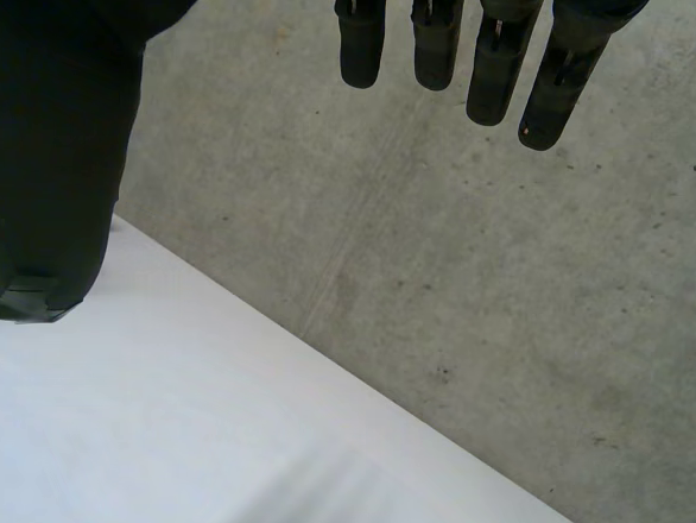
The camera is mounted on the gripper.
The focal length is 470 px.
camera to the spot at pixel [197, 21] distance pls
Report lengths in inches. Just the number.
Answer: 30.8
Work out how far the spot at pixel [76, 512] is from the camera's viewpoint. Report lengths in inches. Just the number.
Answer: 11.2
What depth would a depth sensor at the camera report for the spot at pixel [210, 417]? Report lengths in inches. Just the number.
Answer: 17.0
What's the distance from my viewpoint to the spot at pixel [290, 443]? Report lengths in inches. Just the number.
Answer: 17.8
